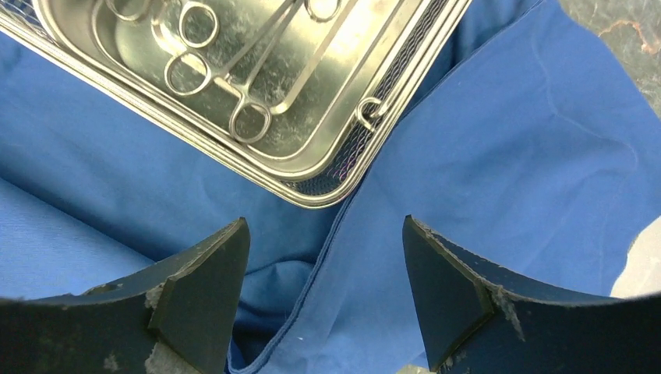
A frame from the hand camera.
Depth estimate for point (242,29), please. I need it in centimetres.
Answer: About 21.3 cm.
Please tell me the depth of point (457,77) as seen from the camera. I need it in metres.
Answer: It's 0.268 m away.
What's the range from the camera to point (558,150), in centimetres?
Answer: It's roughly 32.2 cm from the lens.
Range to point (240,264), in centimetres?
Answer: About 13.0 cm from the camera.
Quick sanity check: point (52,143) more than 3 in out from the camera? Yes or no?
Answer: yes
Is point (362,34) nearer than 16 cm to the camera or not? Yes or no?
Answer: no
